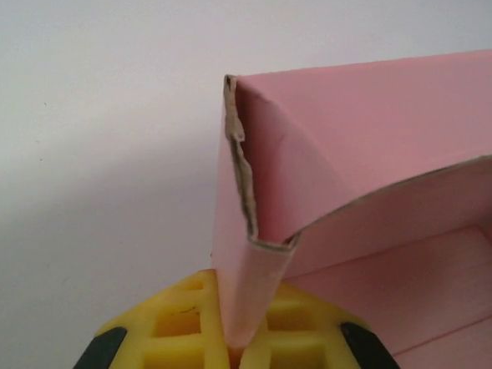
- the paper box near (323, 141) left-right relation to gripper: right
